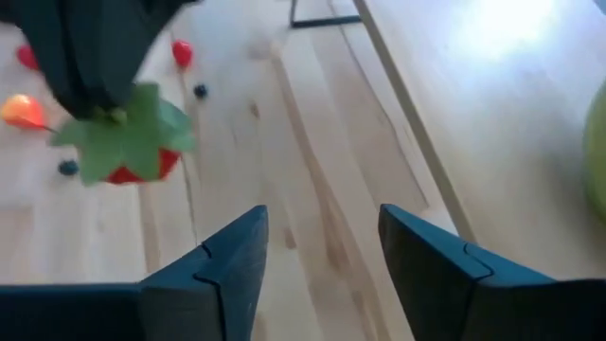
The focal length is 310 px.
<question>Would panning the wrist camera slightly left bring the dark berry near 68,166 nearer the image centre?</question>
<answer>yes</answer>
<question>In the camera image, which way should you move to go from the small red strawberry near 182,47 toward the dark berry, left or right?</question>
<answer>left</answer>
